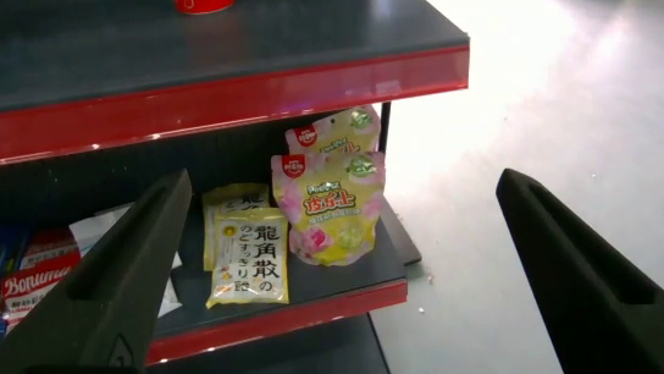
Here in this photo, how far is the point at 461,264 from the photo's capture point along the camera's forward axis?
1.397 m

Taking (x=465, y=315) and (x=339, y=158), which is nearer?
(x=339, y=158)

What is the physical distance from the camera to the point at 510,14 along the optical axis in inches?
103.75

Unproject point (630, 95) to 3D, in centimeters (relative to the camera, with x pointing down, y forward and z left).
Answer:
(-45.2, 209.7, -148.4)

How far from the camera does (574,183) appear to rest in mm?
1691

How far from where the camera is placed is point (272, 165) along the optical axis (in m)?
0.615

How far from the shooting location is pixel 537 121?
195.1 cm

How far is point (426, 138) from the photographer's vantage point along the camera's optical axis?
1.851 metres

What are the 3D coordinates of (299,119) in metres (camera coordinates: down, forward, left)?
(-0.125, 0.750, 0.059)

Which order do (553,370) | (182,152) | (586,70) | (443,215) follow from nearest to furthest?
(182,152), (553,370), (443,215), (586,70)

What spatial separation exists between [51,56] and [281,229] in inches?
17.74

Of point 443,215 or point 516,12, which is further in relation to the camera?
point 516,12

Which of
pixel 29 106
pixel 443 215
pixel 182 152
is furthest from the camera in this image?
pixel 443 215

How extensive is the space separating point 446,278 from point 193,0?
118.6 cm

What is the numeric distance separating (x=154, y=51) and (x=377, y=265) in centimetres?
49.6

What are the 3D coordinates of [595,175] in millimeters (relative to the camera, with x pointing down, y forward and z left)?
(-47, 1727, -1087)

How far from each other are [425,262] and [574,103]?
1268 millimetres

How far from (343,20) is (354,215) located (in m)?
0.320

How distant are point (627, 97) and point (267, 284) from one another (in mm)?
2220

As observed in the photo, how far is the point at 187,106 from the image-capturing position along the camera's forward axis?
0.326m

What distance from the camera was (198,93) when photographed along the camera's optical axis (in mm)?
324

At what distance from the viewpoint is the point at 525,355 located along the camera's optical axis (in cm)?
118.8
